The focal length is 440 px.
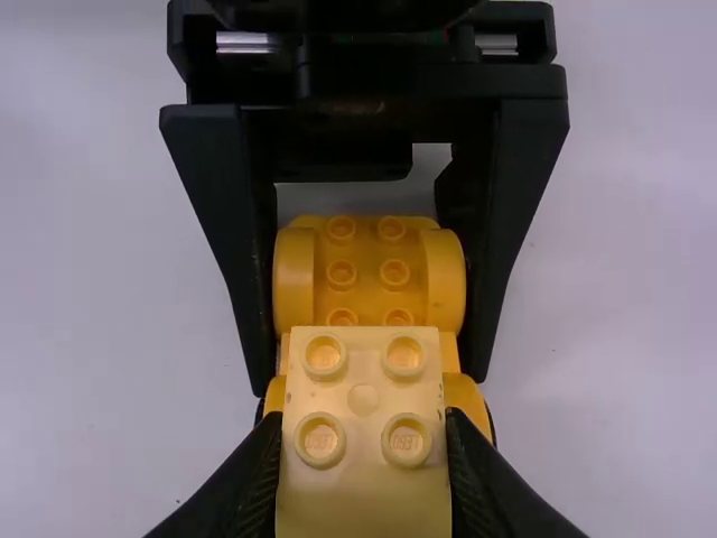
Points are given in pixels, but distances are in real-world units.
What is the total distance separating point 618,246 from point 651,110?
0.08 m

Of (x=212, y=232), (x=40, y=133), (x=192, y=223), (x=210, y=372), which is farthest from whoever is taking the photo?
(x=40, y=133)

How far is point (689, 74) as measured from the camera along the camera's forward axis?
217mm

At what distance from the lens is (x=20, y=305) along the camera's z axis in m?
0.16

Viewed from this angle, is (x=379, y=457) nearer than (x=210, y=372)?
Yes

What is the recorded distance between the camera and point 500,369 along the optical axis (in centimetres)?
14.5

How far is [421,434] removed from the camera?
0.287ft

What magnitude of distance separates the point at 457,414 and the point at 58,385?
5.17 inches

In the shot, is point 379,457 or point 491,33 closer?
point 379,457

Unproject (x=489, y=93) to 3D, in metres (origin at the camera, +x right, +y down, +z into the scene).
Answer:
(0.031, -0.044, 0.106)

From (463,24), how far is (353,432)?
0.10 metres

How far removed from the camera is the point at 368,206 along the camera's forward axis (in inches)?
6.99

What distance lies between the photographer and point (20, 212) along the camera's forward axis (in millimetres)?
178

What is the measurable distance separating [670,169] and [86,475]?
0.807 ft

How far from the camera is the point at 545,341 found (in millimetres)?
150

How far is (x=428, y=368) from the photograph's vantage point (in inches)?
3.75

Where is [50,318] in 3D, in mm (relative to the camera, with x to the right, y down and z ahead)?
(-110, 16, 155)

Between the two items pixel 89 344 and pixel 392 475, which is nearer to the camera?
pixel 392 475

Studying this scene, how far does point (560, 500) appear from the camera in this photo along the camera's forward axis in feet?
0.41

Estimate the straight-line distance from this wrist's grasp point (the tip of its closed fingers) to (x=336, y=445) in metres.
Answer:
0.01

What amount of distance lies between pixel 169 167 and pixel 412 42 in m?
0.13

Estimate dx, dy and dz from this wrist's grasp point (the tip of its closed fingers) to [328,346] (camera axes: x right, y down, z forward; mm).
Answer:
(-8, -19, 3)

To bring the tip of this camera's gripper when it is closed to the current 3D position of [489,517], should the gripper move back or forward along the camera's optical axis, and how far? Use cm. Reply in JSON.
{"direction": "back", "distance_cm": 3.2}

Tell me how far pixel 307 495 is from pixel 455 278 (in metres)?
0.07

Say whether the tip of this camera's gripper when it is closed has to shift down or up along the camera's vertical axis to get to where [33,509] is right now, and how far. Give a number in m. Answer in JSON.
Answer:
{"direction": "down", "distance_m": 0.033}

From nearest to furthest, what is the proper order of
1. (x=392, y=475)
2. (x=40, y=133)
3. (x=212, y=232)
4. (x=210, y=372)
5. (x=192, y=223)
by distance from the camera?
(x=392, y=475) < (x=212, y=232) < (x=210, y=372) < (x=192, y=223) < (x=40, y=133)

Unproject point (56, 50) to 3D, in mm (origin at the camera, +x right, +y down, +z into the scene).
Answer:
(-159, -117, 228)
